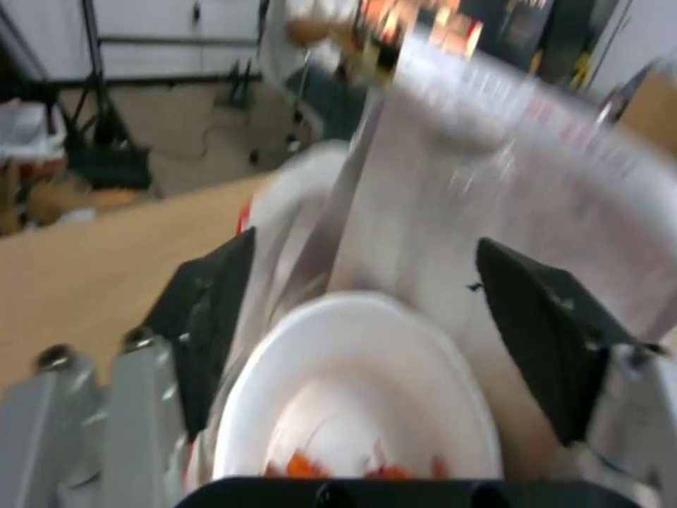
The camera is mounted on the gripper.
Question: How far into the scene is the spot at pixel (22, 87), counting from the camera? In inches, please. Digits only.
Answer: 78.7

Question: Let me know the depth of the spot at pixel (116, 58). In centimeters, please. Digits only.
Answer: 233.4

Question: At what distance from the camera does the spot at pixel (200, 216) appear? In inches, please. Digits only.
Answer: 23.8

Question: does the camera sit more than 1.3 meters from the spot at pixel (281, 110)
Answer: yes

